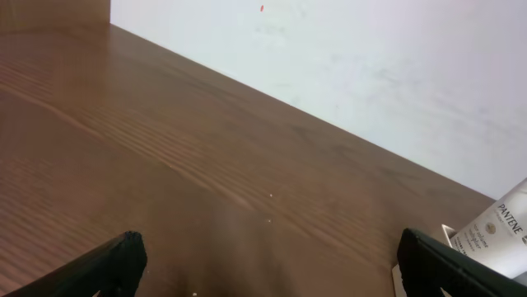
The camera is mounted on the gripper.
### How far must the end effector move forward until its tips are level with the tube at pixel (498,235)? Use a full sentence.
Looking down the gripper's axis, the fingertips are behind the tube at pixel (498,235) by 0.098 m.

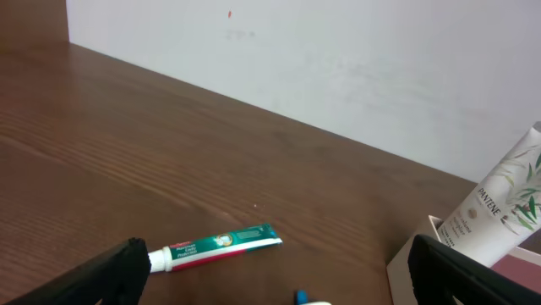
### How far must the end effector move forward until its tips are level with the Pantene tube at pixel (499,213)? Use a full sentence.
Looking down the gripper's axis, the fingertips are behind the Pantene tube at pixel (499,213) by 0.103 m.

